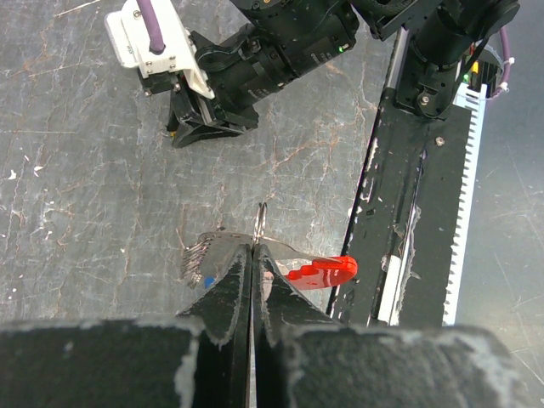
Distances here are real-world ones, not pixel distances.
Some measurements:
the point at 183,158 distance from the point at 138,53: 178 millimetres
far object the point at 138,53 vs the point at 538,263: the point at 538,263
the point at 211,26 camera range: 459 millimetres
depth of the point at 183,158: 398 millimetres
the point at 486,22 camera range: 380 millimetres
